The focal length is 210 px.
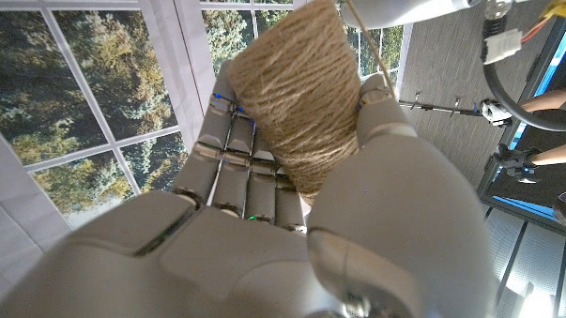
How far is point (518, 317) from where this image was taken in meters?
0.96

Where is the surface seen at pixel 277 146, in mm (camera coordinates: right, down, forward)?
(-3, -6, 109)

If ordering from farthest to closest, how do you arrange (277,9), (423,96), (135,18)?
(423,96), (277,9), (135,18)

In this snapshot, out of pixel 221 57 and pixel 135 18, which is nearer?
pixel 135 18

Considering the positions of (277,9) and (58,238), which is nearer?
(58,238)

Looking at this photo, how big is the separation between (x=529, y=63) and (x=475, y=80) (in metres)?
0.26

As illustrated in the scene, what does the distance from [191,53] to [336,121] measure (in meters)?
0.43

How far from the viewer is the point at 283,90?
9.3cm

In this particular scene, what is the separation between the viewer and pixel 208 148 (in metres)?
0.10

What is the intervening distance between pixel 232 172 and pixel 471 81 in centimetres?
203.9

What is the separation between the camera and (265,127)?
10.5 centimetres

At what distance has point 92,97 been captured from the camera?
37.1 cm

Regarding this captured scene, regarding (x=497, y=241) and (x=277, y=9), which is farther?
(x=497, y=241)

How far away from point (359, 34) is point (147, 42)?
622 mm

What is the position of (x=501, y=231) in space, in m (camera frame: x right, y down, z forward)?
(1.562, 0.478, 1.412)

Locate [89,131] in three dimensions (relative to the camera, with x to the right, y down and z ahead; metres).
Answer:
(-0.340, -0.043, 0.382)

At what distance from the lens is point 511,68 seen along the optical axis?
4.365 ft

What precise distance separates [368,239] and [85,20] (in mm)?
485

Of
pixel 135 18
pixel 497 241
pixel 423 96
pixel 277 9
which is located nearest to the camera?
pixel 135 18

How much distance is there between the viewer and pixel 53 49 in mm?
330

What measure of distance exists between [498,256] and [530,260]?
160 millimetres

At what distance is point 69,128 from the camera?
36.6 centimetres

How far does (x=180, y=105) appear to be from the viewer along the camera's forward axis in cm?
45.4
